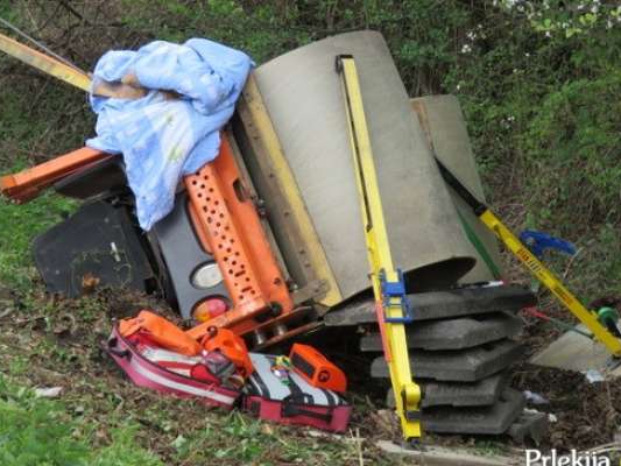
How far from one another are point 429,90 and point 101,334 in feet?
17.7

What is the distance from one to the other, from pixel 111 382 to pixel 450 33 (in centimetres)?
612

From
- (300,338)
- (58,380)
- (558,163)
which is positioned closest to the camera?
(58,380)

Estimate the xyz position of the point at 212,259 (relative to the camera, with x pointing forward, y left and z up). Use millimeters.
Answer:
(6994, 516, -138)

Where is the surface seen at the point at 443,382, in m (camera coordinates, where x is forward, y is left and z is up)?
(6.25, -0.62, -0.70)

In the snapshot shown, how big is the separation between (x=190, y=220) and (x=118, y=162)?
0.62 meters

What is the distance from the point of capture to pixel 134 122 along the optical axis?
720 centimetres

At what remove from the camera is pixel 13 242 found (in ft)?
26.9

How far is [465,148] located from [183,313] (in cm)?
210

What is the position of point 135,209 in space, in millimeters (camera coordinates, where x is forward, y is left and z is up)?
(7598, 1001, 137)

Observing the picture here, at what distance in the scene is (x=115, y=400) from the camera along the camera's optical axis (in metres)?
5.72

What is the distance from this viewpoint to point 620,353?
24.5 ft

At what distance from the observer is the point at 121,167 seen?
743cm

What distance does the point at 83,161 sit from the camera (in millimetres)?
7366

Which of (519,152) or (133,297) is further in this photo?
(519,152)

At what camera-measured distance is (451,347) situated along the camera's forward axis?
244 inches

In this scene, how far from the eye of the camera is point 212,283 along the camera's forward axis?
275 inches

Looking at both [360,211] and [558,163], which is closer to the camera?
[360,211]

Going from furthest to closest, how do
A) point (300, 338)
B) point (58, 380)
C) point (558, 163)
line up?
point (558, 163) → point (300, 338) → point (58, 380)

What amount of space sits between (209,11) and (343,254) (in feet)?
15.2

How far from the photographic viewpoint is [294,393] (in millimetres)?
6101

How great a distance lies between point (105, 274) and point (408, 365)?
2.26 metres

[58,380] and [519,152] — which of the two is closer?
[58,380]
